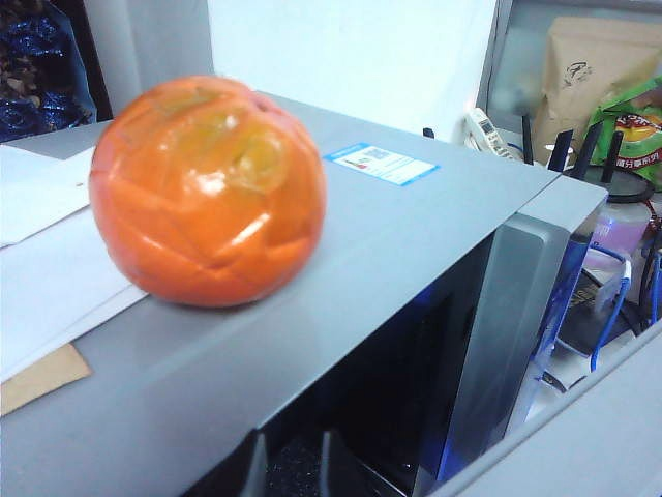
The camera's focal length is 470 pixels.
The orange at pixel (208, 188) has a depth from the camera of 5.2 inches.
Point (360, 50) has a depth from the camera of 25.7 inches.
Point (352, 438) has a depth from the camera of 13.9 inches.
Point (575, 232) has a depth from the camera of 9.6 inches.
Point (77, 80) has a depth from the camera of 18.1 inches.
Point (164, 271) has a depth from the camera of 5.5 inches.
